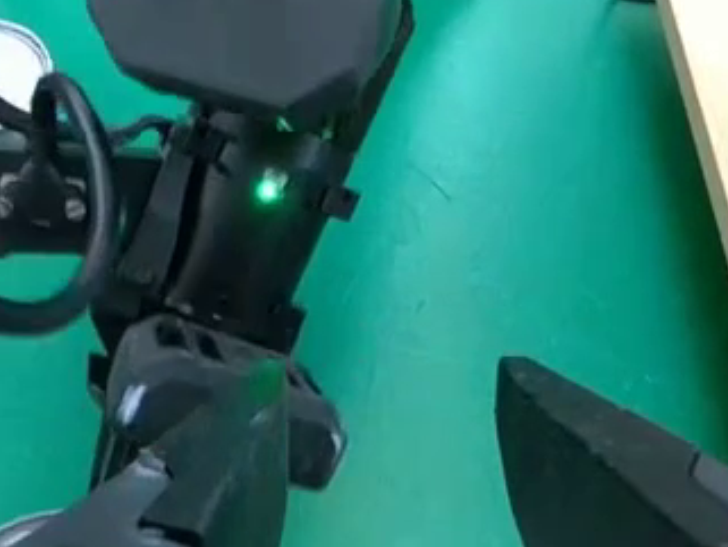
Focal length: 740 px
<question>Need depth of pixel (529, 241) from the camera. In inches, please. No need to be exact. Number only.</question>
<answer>15</answer>
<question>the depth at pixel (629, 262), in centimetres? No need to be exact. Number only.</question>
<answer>38</answer>
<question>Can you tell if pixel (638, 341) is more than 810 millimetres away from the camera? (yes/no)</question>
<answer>No</answer>
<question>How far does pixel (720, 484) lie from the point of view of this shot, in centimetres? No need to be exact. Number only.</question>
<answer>7</answer>
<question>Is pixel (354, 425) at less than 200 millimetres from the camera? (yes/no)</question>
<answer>No</answer>
